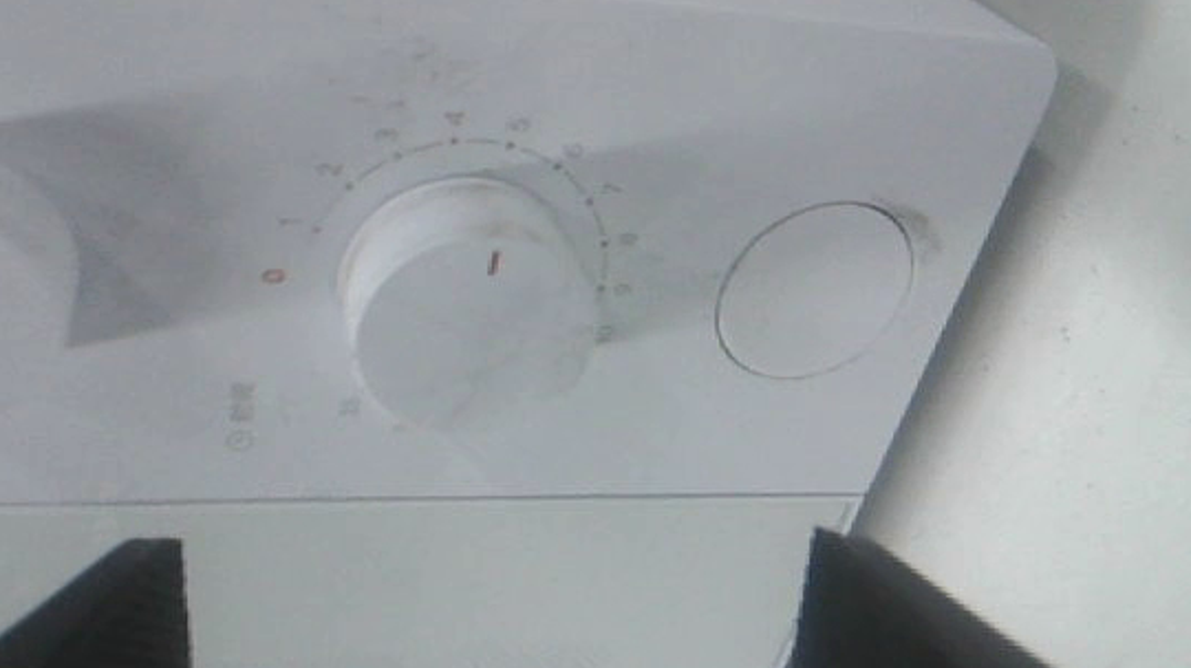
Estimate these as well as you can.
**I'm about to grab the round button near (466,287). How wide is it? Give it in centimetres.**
3.5 centimetres

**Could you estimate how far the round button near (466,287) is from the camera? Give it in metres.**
0.157 metres

